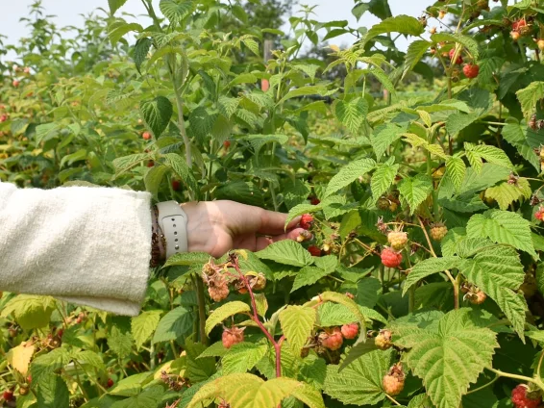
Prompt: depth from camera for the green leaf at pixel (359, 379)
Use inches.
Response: 36.6in

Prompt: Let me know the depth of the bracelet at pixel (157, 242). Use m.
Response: 1.123m

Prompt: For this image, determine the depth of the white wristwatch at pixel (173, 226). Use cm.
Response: 112.3cm

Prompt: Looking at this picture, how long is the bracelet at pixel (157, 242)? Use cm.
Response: 7.1cm

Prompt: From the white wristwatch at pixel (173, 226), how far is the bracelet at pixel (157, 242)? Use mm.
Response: 26mm

